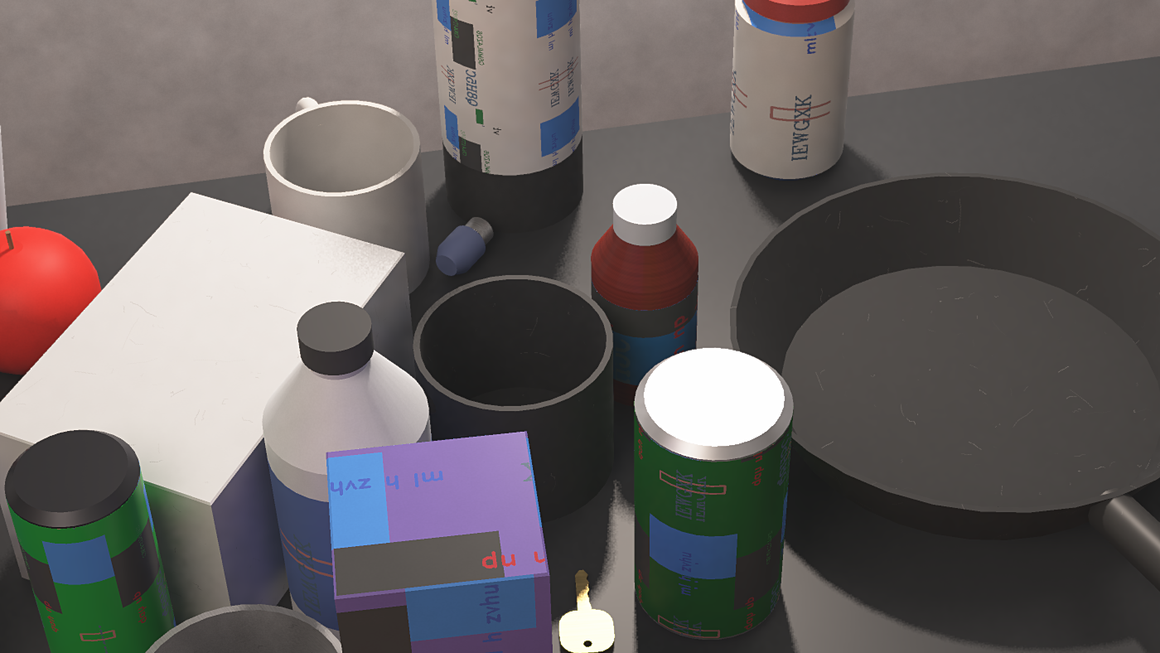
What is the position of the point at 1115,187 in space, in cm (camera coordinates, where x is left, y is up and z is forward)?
(-29.5, 7.6, 117.1)

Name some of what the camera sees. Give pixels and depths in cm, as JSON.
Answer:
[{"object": "key", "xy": [586, 624], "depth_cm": 94.6}, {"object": "mug", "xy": [351, 163], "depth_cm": 113.6}]

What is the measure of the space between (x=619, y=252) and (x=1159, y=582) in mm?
286

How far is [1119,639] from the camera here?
0.939 meters

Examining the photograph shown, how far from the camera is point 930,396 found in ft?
3.437

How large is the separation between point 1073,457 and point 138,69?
800 millimetres

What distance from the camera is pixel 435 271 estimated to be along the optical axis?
1129mm

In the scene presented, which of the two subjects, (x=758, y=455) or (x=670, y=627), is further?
(x=670, y=627)

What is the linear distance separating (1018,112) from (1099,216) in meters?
0.150

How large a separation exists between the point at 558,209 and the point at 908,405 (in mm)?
228

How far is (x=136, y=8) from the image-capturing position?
1.502 meters

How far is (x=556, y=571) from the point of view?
97.4cm

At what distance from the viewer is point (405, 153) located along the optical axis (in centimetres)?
111.3

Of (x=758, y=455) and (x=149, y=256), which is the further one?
(x=149, y=256)

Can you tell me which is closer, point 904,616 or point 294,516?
point 294,516

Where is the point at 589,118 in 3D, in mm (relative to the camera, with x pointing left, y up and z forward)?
(-7, 160, 1644)

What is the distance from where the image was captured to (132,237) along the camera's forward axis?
115.4cm

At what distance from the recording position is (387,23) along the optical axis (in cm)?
155.1
